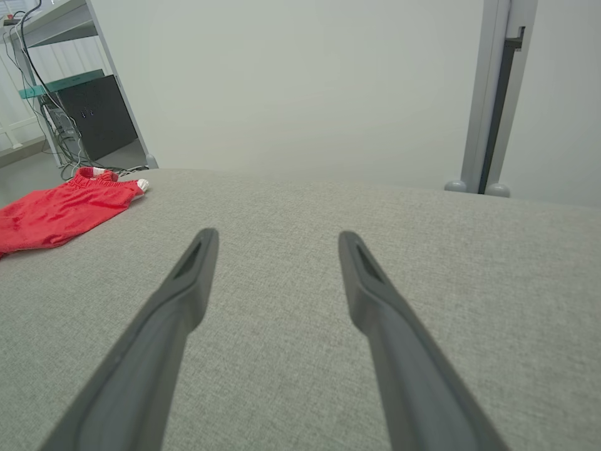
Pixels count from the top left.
Work out how far the spot at pixel (351, 52) is from the camera's viewpoint. Reply in plain English.
I'd estimate 57.6 centimetres.
Distance from the spot at pixel (350, 44) to the spot at pixel (534, 417)? Reply in plain English.
They're about 60.2 centimetres apart.
How far away does the spot at pixel (534, 417) sit from the point where this was shot? Reply in plain English.
15.0 centimetres, roughly.
Which is farther from the spot the photo was taken from, the spot at pixel (350, 44) or the spot at pixel (253, 369)? Reply in plain English.
The farther one is the spot at pixel (350, 44).
Compute the depth of the spot at pixel (587, 79) in camera coordinates. Reply in plain English.
The spot at pixel (587, 79) sits about 44.6 centimetres away.
Out of the spot at pixel (29, 93) and the spot at pixel (266, 257), which is closer in? Reply in plain English.
The spot at pixel (266, 257) is nearer.
